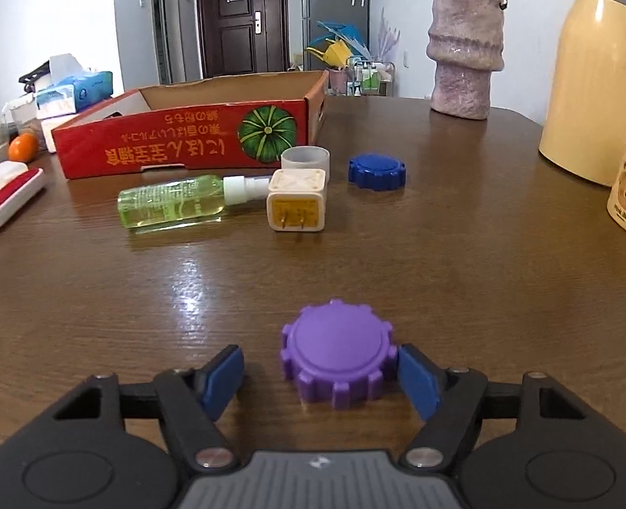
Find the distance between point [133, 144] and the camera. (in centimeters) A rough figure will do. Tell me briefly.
Roughly 35 centimetres from the viewpoint.
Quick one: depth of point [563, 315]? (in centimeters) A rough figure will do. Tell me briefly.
It's about 18 centimetres away.
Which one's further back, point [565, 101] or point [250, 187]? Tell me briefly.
The farther one is point [565, 101].
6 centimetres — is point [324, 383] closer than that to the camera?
No
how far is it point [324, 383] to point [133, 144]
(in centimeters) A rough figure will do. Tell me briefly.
34 centimetres or so.
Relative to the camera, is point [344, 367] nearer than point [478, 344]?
Yes
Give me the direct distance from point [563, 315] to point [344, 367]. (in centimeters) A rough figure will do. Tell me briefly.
Around 15 centimetres, point to point.
